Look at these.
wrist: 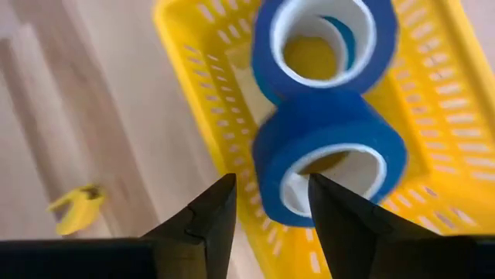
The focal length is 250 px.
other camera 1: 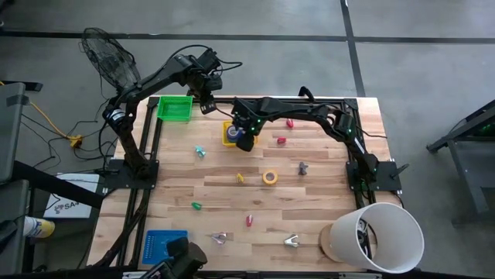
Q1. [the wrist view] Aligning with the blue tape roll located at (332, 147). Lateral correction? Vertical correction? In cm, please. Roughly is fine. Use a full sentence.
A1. To center the blue tape roll located at (332, 147) on the tool axis, the gripper moves 2cm to the right and 2cm up.

